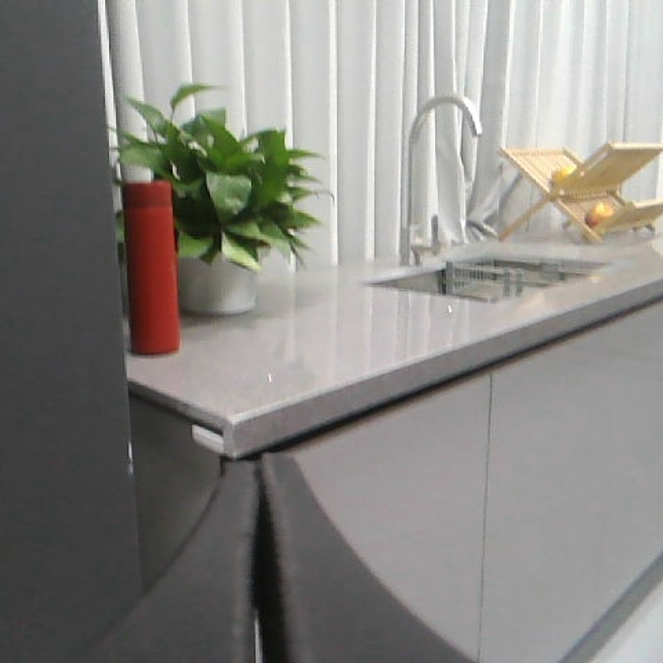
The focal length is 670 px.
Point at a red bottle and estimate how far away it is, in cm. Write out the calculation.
Location: (152, 264)
Endpoints: (147, 181), (157, 354)
Size in pixels = √((157 − 147)² + (354 − 181)²) = 173 px
Physical size ≈ 23.6 cm
Depth = focal length × physical size / size in pixels = 670 × 23.6 / 173 = 91.4 cm
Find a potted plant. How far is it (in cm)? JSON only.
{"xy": [216, 194], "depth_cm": 104.1}
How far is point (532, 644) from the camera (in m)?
1.318
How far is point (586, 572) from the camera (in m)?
1.467
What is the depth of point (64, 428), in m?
0.545
